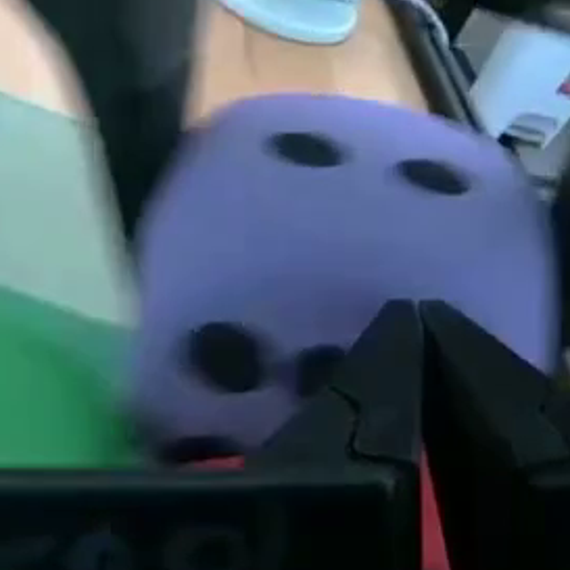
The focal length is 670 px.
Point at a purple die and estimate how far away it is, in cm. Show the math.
Pixel: (337, 205)
Edge pixels: (142, 302), (538, 199)
Size in pixels = sqrt((538 - 142)**2 + (302 - 199)**2) = 409 px
True size ~ 8.4 cm
Distance from the camera = focal length * true size / size in pixels = 670 * 8.4 / 409 = 13.8 cm
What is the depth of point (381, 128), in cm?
14.6
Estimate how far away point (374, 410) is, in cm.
6.8
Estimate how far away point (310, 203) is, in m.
0.13
